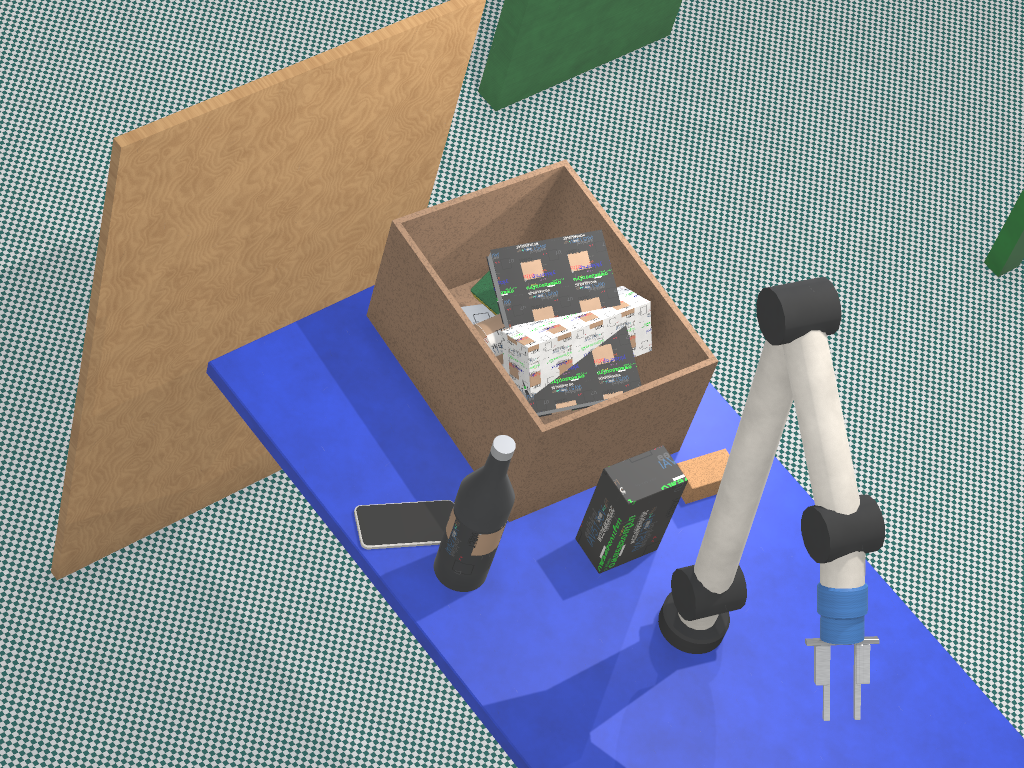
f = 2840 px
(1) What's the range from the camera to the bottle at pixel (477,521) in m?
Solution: 3.78 m
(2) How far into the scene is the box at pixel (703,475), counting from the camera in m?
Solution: 4.07 m
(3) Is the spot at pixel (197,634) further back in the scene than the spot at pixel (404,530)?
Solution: yes
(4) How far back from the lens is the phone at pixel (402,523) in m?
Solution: 3.96 m
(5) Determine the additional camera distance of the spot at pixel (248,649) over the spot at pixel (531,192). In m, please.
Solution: 0.73 m
